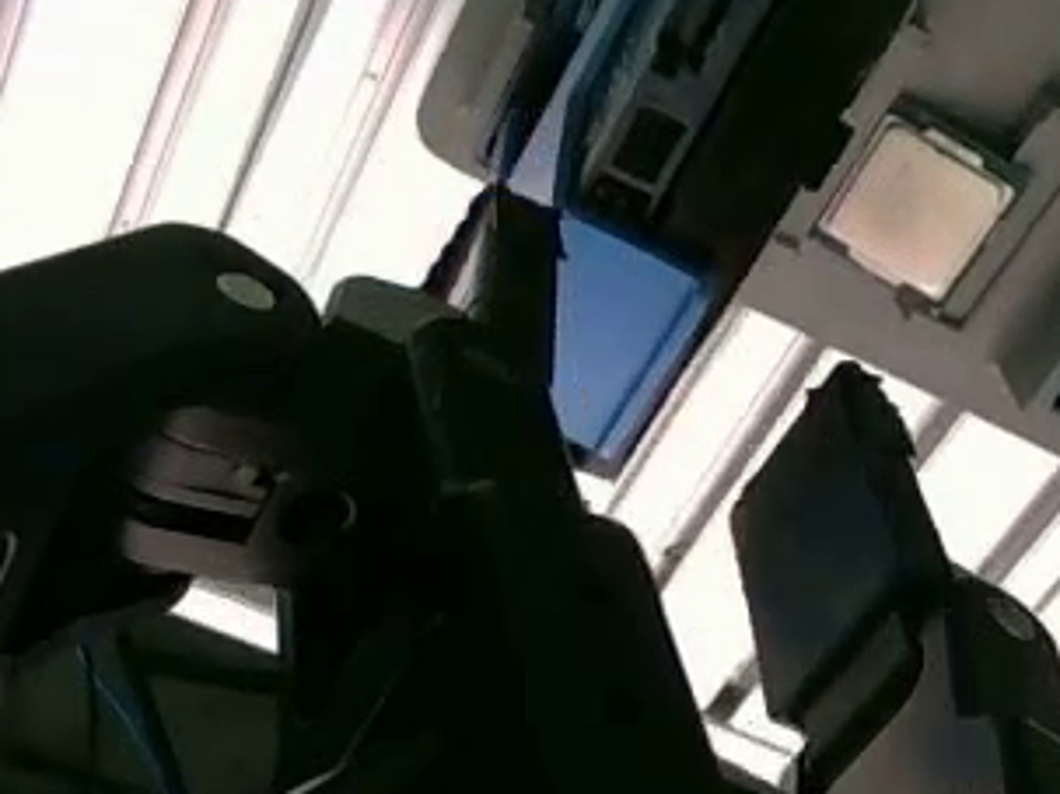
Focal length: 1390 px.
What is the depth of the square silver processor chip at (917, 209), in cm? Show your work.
Actual size ≈ 3.3 cm
Edges: (876, 276), (957, 145)
Size in the image = √((957 − 876)² + (276 − 145)²) = 154 px
Depth = focal length × actual size / size in the image = 1390 × 3.3 / 154 = 29.8 cm
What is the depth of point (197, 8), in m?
0.304
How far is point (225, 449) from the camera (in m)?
0.104
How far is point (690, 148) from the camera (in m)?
0.155
